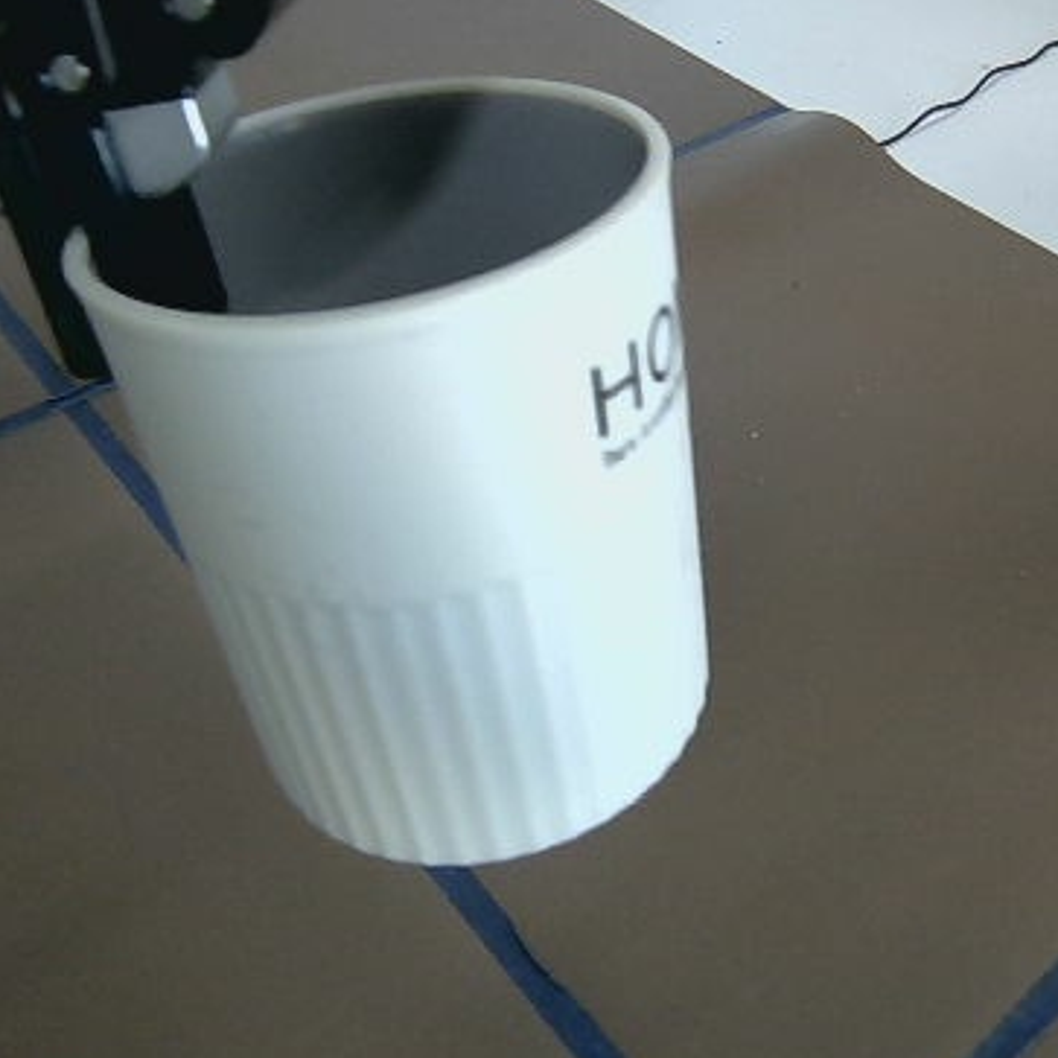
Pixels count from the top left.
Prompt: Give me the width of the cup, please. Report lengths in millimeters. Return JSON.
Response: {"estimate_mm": 78}

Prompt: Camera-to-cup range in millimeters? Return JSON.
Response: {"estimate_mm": 178}

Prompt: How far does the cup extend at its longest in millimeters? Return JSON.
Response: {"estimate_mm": 128}

